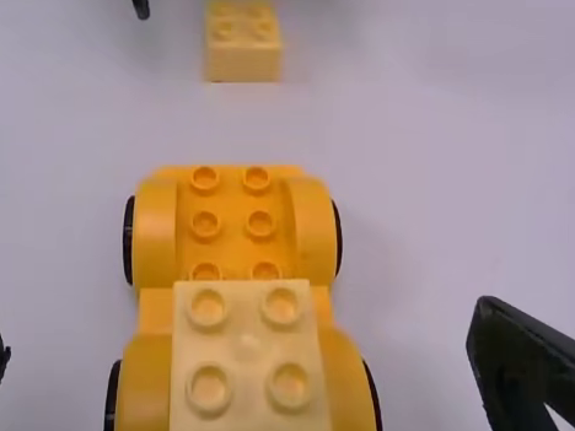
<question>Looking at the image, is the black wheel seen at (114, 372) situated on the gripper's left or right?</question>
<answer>left</answer>
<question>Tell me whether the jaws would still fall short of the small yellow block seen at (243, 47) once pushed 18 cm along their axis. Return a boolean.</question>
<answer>false</answer>
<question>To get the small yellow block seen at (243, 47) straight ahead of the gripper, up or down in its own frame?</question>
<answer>up</answer>
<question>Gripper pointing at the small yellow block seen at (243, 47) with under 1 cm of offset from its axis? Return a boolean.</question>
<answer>false</answer>
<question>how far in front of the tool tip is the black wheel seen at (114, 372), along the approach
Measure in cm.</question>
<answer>0.6 cm</answer>
